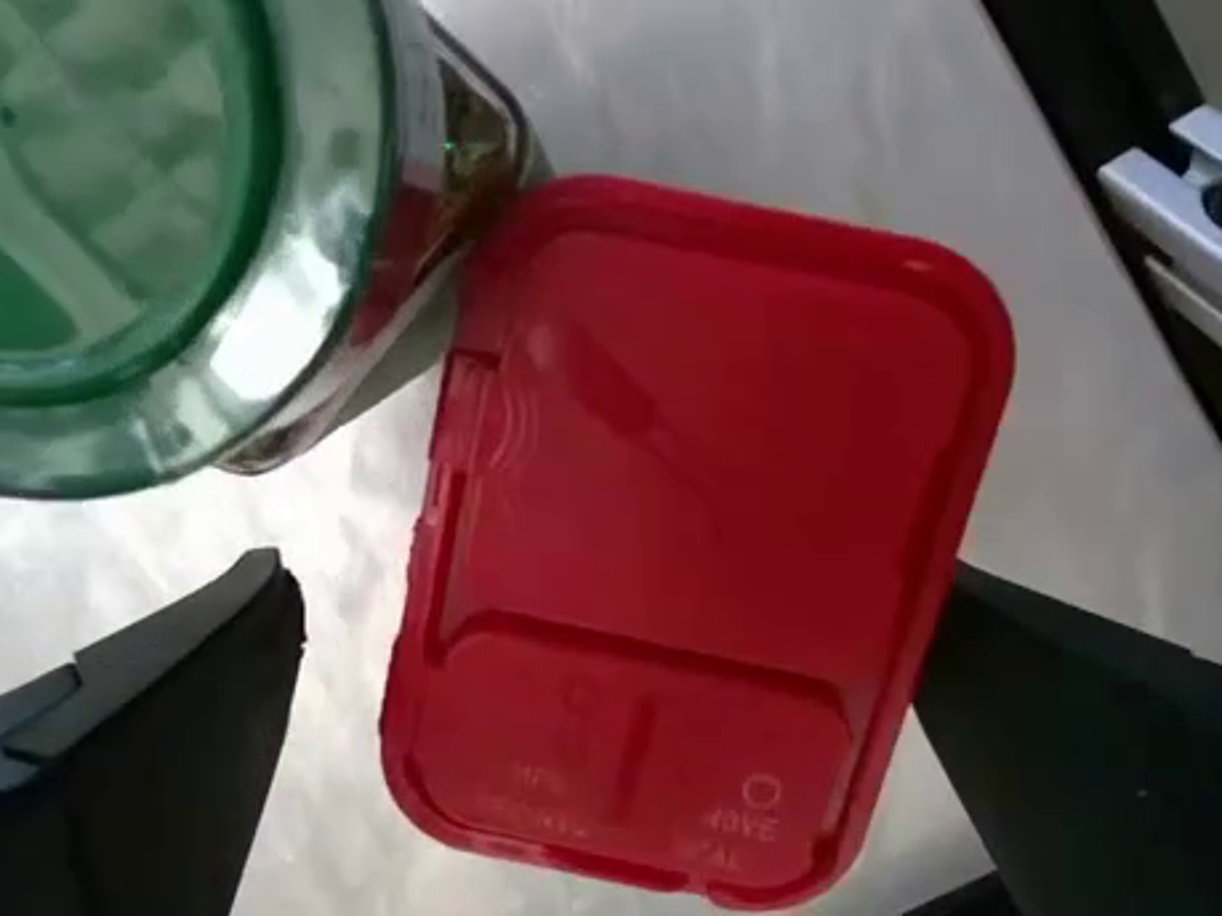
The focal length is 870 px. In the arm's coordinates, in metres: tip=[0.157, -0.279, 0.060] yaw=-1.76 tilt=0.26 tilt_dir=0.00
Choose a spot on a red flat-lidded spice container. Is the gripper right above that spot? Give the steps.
Red flat-lidded spice container: at (693, 571)
Where the gripper would land: (596, 596)
Gap right in the image ≈ 0.008 m
Gap up in the image ≈ 0.011 m
Image right, in the arm's axes = (cos(yaw), sin(yaw)) = (cos(-1.76), sin(-1.76)) = (-0.188, -0.982)
Image up, in the arm's axes = (-sin(yaw), cos(yaw)) = (0.982, -0.188)
Move = gap right · image right + gap up · image up = 0.008 · (-0.188, -0.982) + 0.011 · (0.982, -0.188) = (0.009, -0.010) m
New position = tip + move = (0.157, -0.279) + (0.009, -0.010) = (0.166, -0.289) m
Distance to move = √(0.009² + (-0.010)²) = 0.013 m
Lined up (within 0.02 m)? 0.013 < 0.02, so yes
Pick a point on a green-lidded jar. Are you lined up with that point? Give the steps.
Green-lidded jar: at (30, 198)
Where the gripper would land: (596, 596)
Gap right in the image ≈ -0.035 m
Gap up in the image ≈ 0.039 m
Image right, in the arm's axes = (cos(yaw), sin(yaw)) = (cos(-1.76), sin(-1.76)) = (-0.188, -0.982)
Image up, in the arm's axes = (-sin(yaw), cos(yaw)) = (0.982, -0.188)
Move = gap right · image right + gap up · image up = -0.035 · (-0.188, -0.982) + 0.039 · (0.982, -0.188) = (0.045, 0.027) m
New position = tip + move = (0.157, -0.279) + (0.045, 0.027) = (0.202, -0.252) m
Distance to move = √(0.045² + 0.027²) = 0.052 m
Lined up (within 0.02 m)? 0.052 ≥ 0.02, so no
